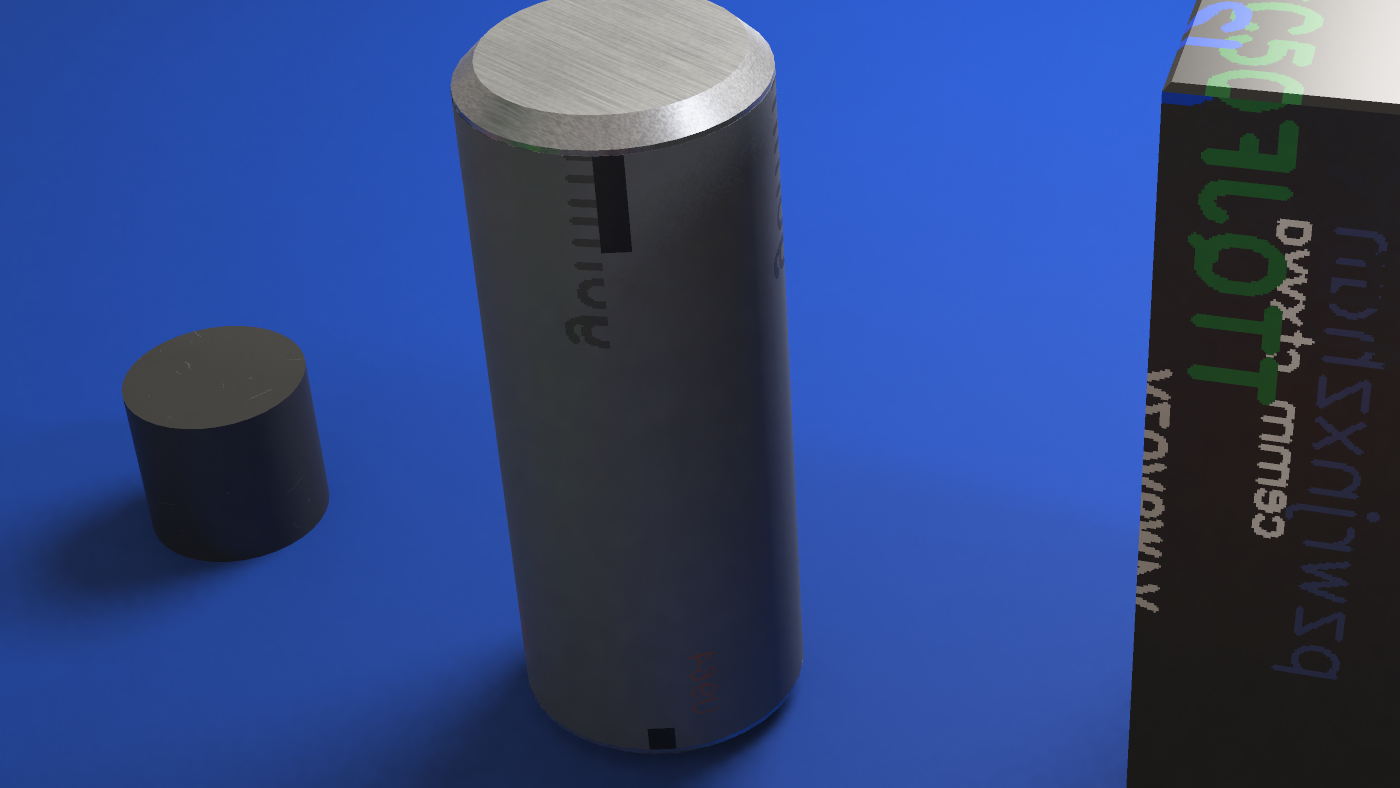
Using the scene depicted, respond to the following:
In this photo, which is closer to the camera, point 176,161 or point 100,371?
point 100,371

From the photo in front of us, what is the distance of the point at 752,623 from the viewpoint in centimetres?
44.4

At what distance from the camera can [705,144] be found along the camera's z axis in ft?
1.268

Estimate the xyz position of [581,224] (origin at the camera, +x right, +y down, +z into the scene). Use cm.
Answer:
(-1.9, -2.7, 39.0)

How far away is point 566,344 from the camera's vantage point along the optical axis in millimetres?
405

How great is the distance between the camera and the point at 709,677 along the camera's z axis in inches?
17.53

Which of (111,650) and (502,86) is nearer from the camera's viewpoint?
(502,86)

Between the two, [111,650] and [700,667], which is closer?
[700,667]

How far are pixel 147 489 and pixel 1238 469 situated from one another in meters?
0.296

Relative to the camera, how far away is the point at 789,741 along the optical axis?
0.460m

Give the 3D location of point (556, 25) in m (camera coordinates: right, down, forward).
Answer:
(-0.024, -0.061, 0.410)

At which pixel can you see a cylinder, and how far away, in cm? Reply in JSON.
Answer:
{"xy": [227, 442], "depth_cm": 49.8}

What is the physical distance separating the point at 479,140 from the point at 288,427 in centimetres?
13.2

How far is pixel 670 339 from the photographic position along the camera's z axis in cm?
40.3

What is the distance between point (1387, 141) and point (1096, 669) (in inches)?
9.26

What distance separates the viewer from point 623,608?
434 mm

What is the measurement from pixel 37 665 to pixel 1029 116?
11.78 inches

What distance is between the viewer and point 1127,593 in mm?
489
